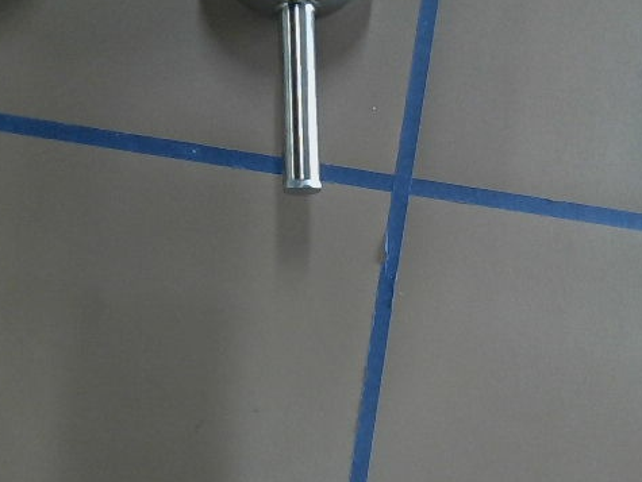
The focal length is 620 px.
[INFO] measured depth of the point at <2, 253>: 0.35 m
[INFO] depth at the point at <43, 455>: 0.35 m
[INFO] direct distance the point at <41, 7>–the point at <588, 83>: 0.32 m
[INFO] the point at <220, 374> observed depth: 0.35 m
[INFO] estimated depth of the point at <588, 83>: 0.37 m
